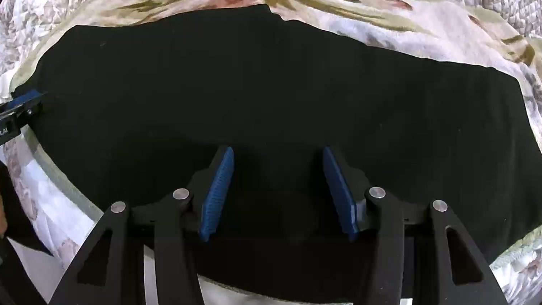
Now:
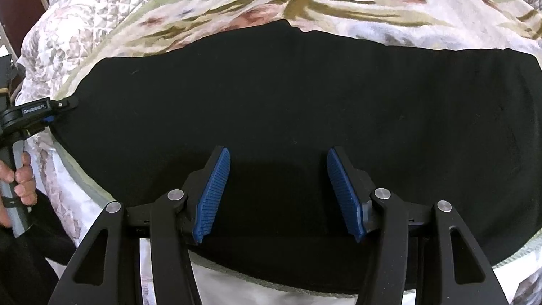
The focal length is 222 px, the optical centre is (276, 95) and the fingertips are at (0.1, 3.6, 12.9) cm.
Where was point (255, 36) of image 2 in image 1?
[234, 19]
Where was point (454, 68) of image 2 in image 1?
[437, 79]
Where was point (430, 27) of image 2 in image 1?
[414, 34]
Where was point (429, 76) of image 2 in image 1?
[413, 84]
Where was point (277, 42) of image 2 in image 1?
[255, 27]
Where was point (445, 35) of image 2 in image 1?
[428, 44]
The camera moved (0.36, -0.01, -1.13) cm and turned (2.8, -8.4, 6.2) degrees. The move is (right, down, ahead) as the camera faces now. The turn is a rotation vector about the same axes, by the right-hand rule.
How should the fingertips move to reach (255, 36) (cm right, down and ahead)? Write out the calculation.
Same point in image 1: (234, 19)
Lens distortion: small
Without the rotation = (234, 19) rotated by (-2.8, 8.4, -6.2) degrees = (260, 35)
Parallax in x = 260 - 255 = 5 px, too small to triangulate
Depth by eye ≈ 22.9 cm
Right of the camera ≈ -2.3 cm
Down from the camera ≈ -6.2 cm
From the fingertips = (right, down, depth) - fingertips = (-2.3, -6.2, 22.9) - (0.1, 3.6, 12.9) = (-2.4, -9.8, 10.0) cm
Would closing now pinch that exact spot? no
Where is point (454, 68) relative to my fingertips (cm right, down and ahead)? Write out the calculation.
Same point in image 1: (437, 79)
Lens distortion: too large to triangulate
Depth by eye ≈ 14.3 cm
Right of the camera ≈ 15.1 cm
Down from the camera ≈ -2.2 cm
From the fingertips = (right, down, depth) - fingertips = (15.1, -2.2, 14.3) - (0.1, 3.6, 12.9) = (15.0, -5.8, 1.4) cm
Would closing now pinch that exact spot? no
